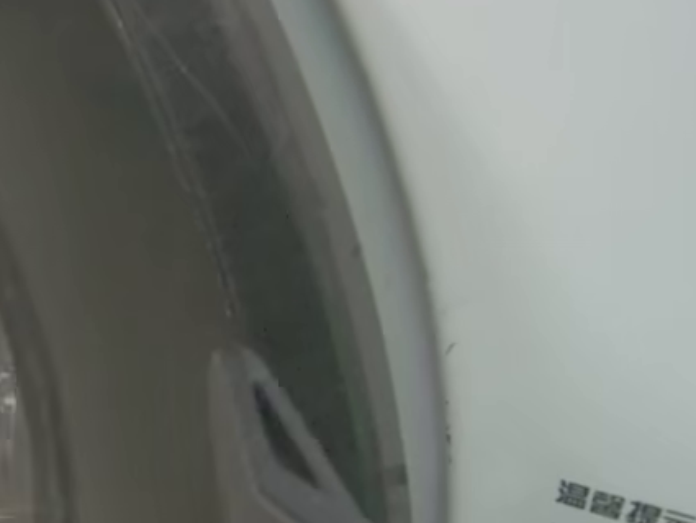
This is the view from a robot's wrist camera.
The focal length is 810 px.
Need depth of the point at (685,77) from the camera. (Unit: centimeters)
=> I'd estimate 11.9 centimeters.
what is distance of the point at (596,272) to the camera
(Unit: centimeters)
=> I'd say 13.0 centimeters.
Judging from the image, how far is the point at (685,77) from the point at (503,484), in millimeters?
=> Just about 66 millimeters.
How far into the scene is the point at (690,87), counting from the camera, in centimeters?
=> It's about 11.9 centimeters away.
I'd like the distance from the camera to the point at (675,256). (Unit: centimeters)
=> Approximately 12.6 centimeters.
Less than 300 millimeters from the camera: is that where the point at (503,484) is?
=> Yep.
